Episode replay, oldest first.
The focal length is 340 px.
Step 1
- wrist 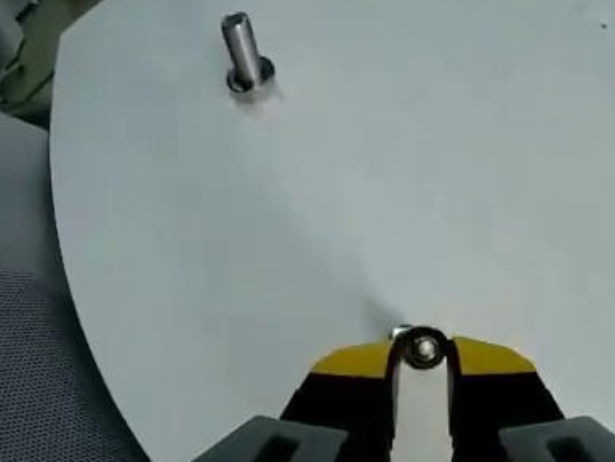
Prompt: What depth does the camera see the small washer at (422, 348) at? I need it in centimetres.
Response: Roughly 11.7 cm.

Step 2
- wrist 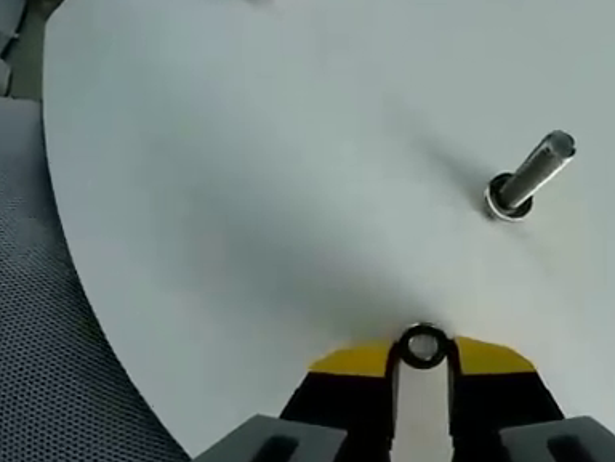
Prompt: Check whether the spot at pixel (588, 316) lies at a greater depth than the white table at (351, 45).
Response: No.

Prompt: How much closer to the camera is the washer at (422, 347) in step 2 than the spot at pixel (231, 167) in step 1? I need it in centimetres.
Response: 9.8 cm.

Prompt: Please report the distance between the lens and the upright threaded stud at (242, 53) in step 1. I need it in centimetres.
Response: Roughly 19.4 cm.

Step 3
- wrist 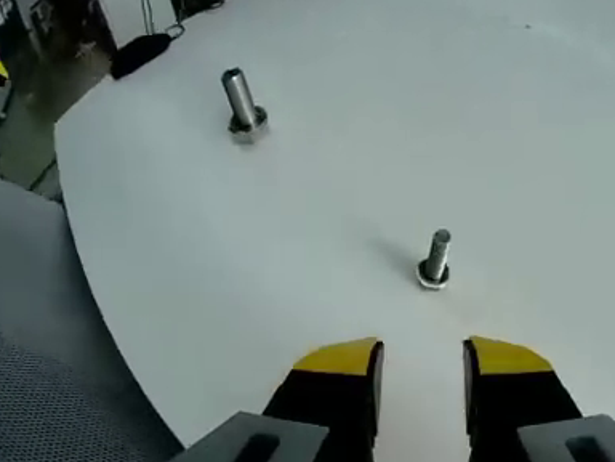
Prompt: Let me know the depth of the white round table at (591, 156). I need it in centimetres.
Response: Roughly 21.2 cm.

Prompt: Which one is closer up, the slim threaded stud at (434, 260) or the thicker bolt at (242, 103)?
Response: The slim threaded stud.

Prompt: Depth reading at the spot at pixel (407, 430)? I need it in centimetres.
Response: Roughly 16.2 cm.

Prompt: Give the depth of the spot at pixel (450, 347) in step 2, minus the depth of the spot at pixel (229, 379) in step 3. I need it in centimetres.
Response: -9.5 cm.

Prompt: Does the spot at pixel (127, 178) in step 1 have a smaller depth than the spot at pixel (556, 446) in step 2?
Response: No.

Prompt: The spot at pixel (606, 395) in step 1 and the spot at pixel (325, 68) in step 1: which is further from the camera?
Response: The spot at pixel (325, 68) in step 1.

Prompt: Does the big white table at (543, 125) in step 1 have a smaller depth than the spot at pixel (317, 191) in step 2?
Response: No.

